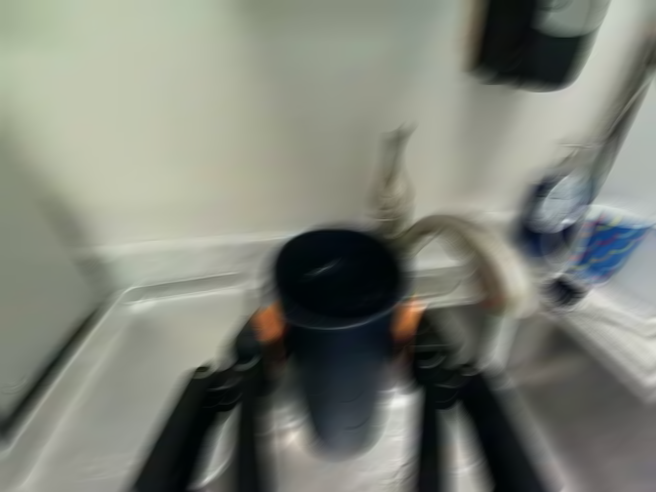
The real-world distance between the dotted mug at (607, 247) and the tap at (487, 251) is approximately 363 mm.
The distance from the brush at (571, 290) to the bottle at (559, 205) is 160 mm.
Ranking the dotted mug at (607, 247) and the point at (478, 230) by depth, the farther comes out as the dotted mug at (607, 247).
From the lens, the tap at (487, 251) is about 204 mm away.
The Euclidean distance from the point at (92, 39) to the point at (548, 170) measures 722 mm.
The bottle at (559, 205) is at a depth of 447 mm.
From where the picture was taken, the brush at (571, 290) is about 396 mm away.
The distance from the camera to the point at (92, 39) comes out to 294 mm.
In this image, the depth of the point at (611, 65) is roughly 406 mm.
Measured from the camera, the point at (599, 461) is 340 mm away.
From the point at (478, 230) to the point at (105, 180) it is 532 mm.
